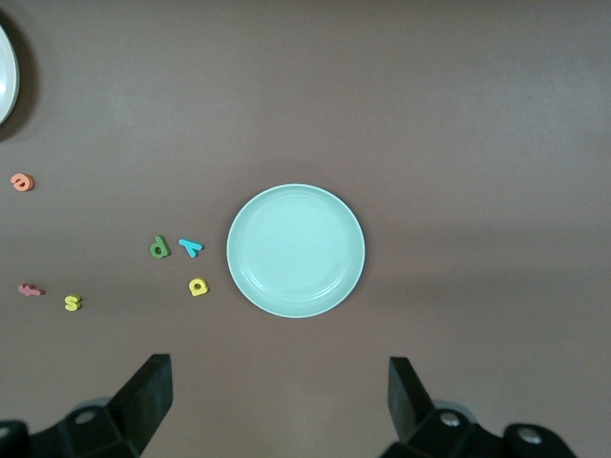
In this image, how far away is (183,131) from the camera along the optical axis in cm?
52.6

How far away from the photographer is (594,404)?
593mm

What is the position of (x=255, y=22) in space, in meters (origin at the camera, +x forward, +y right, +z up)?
(0.495, -0.071, 0.281)

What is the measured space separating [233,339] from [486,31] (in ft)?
1.89

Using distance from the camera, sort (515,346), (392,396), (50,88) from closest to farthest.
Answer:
(392,396)
(50,88)
(515,346)

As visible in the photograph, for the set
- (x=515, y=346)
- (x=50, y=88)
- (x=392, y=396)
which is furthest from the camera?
(x=515, y=346)

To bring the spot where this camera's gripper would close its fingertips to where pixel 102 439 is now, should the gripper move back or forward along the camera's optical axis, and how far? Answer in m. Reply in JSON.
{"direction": "back", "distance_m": 0.067}

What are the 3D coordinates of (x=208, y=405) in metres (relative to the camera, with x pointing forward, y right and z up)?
(0.612, -0.166, -0.293)

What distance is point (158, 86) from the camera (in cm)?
51.4

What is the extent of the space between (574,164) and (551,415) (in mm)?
405

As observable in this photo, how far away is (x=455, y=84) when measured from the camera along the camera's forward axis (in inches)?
19.89

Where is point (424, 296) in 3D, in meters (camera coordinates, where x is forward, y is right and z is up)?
(0.565, 0.178, -0.101)

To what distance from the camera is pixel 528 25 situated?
488 millimetres

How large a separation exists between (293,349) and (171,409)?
9.30 inches

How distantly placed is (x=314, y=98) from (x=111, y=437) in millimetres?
483

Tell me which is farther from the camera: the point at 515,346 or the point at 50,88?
the point at 515,346

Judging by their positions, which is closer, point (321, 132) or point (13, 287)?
point (321, 132)

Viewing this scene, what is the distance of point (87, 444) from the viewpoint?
0.312 feet

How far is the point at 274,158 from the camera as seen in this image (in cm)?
53.1

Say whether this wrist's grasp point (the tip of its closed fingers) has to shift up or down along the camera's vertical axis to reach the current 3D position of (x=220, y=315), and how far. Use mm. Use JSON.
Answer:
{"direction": "down", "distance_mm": 74}

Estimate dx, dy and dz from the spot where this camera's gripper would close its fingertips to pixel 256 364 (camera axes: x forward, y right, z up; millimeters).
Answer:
(431, -72, -158)

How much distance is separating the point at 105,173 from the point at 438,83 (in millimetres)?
494

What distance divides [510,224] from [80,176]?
63.8 cm

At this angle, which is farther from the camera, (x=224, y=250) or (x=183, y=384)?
(x=183, y=384)

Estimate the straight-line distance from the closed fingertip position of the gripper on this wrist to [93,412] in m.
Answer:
0.08

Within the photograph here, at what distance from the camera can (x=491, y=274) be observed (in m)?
0.56

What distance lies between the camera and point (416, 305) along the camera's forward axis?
56.9cm
